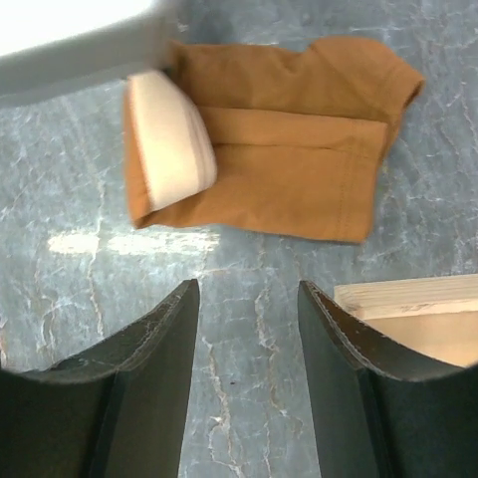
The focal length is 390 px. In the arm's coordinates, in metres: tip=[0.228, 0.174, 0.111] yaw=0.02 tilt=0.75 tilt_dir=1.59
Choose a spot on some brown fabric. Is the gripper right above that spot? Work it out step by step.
Brown fabric: pixel (302, 124)
Where the gripper would land: (248, 254)
Offset right in the image ≈ 0.031 m
Offset up in the image ≈ 0.076 m
Image right, in the arm's axes = (cos(yaw), sin(yaw)) = (cos(0.02), sin(0.02)) = (1.000, 0.020)
Image up, in the arm's axes = (-sin(yaw), cos(yaw)) = (-0.020, 1.000)
Move = offset right × image right + offset up × image up = 0.031 × (1.000, 0.020) + 0.076 × (-0.020, 1.000) = (0.029, 0.077) m
Target = tip + move = (0.228, 0.174) + (0.029, 0.077) = (0.257, 0.251) m
Distance to move = √(0.029² + 0.077²) = 0.082 m
Lined up (within 0.02 m)? 0.082 ≥ 0.02, so no
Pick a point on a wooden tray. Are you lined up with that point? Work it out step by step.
Wooden tray: pixel (459, 319)
Where the gripper would land: (248, 254)
Offset right in the image ≈ 0.136 m
Offset up in the image ≈ -0.042 m
Image right, in the arm's axes = (cos(yaw), sin(yaw)) = (cos(0.02), sin(0.02)) = (1.000, 0.020)
Image up, in the arm's axes = (-sin(yaw), cos(yaw)) = (-0.020, 1.000)
Move = offset right × image right + offset up × image up = 0.136 × (1.000, 0.020) + (-0.042) × (-0.020, 1.000) = (0.137, -0.039) m
Target = tip + move = (0.228, 0.174) + (0.137, -0.039) = (0.365, 0.135) m
Distance to move = √(0.137² + (-0.039)²) = 0.142 m
Lined up (within 0.02 m)? 0.142 ≥ 0.02, so no
